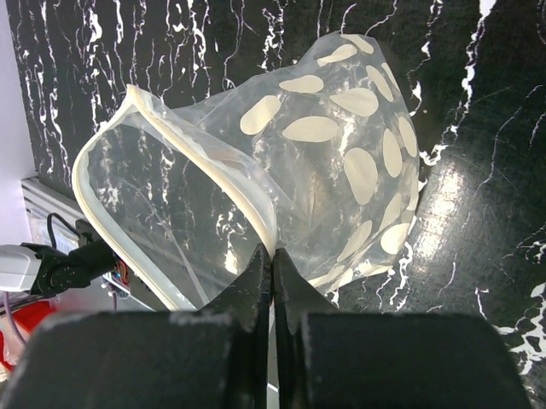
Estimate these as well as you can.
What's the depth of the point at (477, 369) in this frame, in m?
0.031 m
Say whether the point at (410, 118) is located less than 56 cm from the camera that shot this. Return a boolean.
true
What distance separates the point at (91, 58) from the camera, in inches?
19.4 in
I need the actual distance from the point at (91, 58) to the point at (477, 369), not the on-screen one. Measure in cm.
59.7 cm
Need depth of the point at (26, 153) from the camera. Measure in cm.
72.3 cm
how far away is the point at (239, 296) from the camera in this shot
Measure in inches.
3.5 in
